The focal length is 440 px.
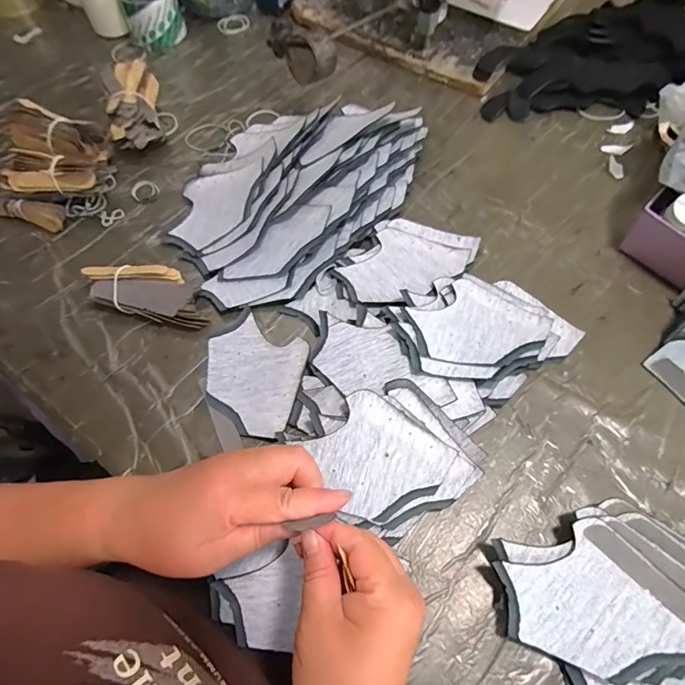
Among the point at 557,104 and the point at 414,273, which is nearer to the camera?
the point at 414,273

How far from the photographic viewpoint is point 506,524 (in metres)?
0.359

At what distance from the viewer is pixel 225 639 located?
326 millimetres

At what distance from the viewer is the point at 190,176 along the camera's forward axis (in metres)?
0.564

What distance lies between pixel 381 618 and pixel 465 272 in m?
0.355

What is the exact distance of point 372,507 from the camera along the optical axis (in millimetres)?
352

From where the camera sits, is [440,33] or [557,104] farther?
[440,33]

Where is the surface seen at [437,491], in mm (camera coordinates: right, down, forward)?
(81, 126, 359)

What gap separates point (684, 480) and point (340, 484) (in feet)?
0.981

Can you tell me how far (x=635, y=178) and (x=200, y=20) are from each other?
2.255 feet

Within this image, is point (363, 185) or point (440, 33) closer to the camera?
point (363, 185)

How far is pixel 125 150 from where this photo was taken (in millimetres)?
579

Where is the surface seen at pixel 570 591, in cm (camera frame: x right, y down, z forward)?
(17.2, 18.8, 31.2)

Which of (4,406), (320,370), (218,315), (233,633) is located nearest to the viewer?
(233,633)

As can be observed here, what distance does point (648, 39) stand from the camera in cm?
58.6

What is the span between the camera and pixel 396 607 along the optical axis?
22.1cm

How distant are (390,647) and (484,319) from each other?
0.307 metres

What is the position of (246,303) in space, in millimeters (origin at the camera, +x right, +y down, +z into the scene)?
(-101, -39, 471)

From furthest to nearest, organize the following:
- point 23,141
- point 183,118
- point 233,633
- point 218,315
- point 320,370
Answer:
1. point 183,118
2. point 23,141
3. point 218,315
4. point 320,370
5. point 233,633

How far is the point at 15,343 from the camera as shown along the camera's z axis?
18.11 inches

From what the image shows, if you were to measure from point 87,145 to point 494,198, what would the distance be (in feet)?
1.615

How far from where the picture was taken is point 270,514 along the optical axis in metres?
0.259

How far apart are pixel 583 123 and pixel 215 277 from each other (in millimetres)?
512
